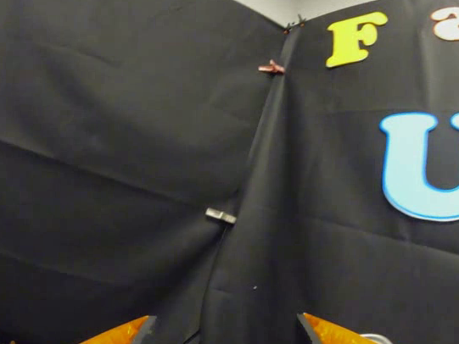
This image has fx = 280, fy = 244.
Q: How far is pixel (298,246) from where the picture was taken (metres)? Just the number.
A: 0.868
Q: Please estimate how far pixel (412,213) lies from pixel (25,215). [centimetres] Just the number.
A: 112.9
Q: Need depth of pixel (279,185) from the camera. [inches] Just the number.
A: 40.6
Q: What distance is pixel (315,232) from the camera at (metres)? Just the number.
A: 0.831
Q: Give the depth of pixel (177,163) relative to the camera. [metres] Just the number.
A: 0.938
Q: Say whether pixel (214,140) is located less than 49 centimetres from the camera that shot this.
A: No
